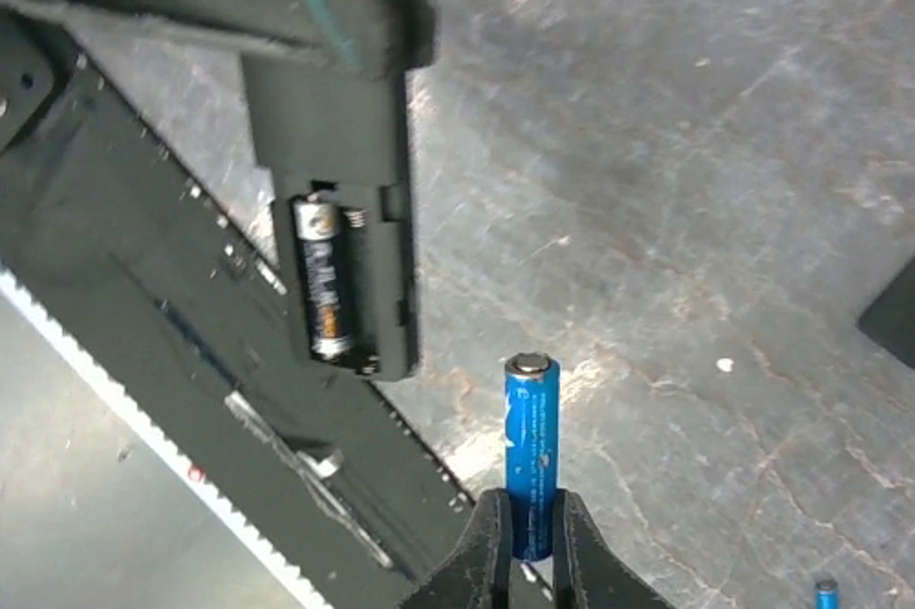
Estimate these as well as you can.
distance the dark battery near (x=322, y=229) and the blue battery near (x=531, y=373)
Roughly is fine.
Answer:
0.08 m
